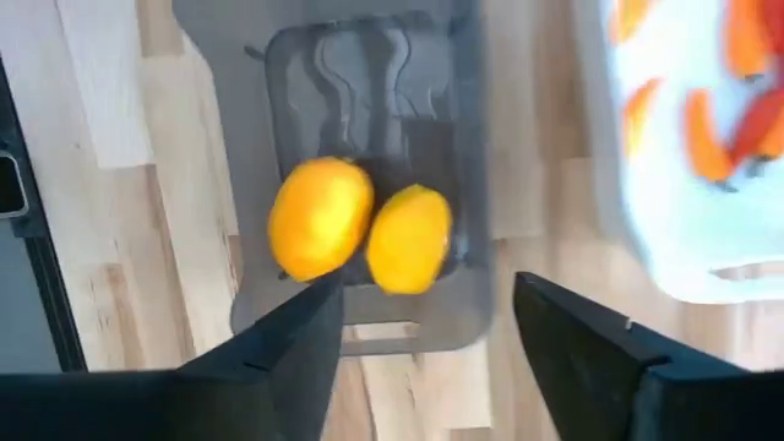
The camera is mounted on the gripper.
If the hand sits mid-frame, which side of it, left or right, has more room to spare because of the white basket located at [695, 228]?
left

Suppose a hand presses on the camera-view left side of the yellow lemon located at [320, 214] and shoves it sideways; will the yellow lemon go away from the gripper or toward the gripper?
toward the gripper

